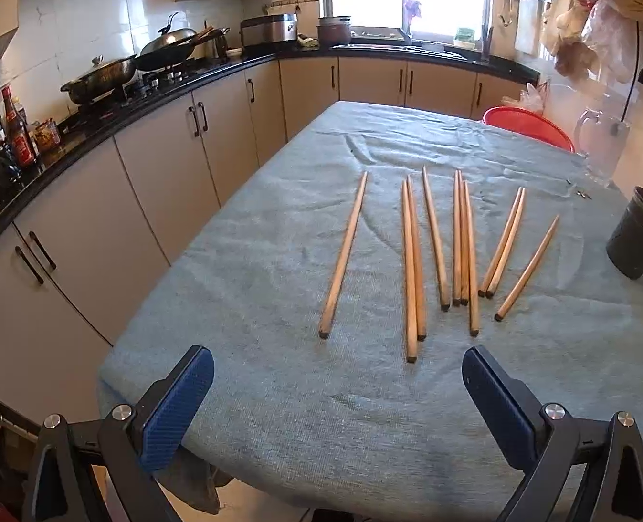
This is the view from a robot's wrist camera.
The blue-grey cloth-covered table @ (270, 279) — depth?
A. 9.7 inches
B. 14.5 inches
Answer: A. 9.7 inches
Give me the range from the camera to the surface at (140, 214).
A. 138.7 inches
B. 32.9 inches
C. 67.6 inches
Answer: B. 32.9 inches
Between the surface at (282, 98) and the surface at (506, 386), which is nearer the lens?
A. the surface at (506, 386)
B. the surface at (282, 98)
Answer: A. the surface at (506, 386)
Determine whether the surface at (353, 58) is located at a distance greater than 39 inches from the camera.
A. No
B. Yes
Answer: B. Yes
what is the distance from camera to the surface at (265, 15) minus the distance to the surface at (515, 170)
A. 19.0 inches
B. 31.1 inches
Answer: B. 31.1 inches
